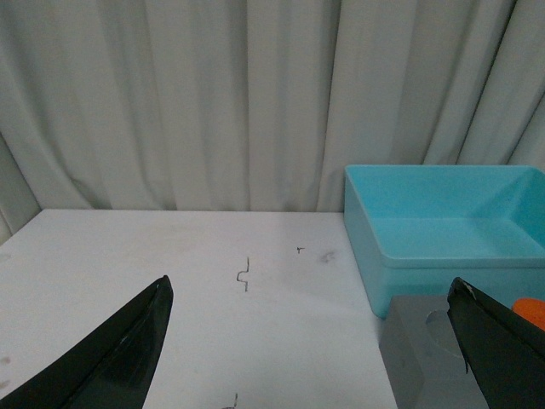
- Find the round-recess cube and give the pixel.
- [421, 359]
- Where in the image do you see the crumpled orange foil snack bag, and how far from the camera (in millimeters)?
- I don't see the crumpled orange foil snack bag anywhere in the frame.
